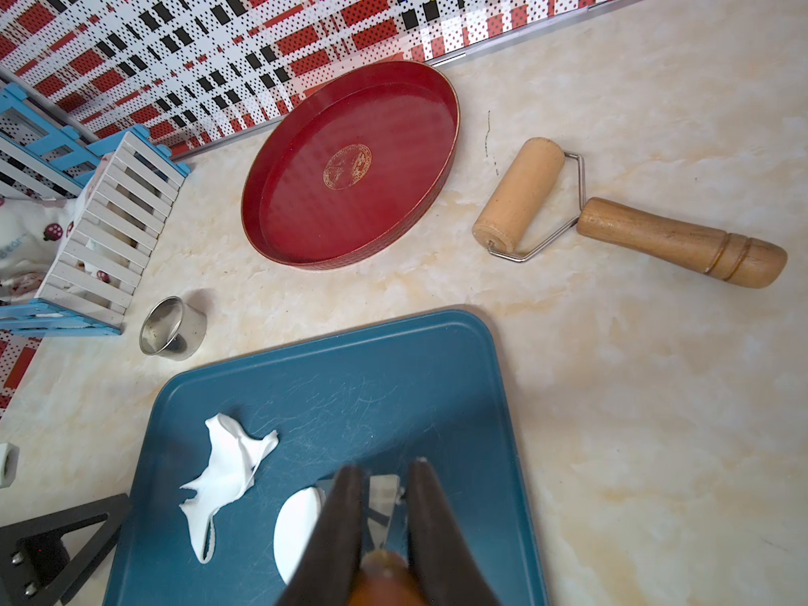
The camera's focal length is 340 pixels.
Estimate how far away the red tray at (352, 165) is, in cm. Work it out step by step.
Physical span: about 29.6 cm
Edges: (264, 255), (443, 76)
Apparent span = sqrt((443 - 264)^2 + (255 - 76)^2) = 253 px
Depth = focal length * physical span / apparent span = 340 * 29.6 / 253 = 39.8 cm
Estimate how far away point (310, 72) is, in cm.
55.8
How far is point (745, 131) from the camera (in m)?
0.268
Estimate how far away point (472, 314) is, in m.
0.283
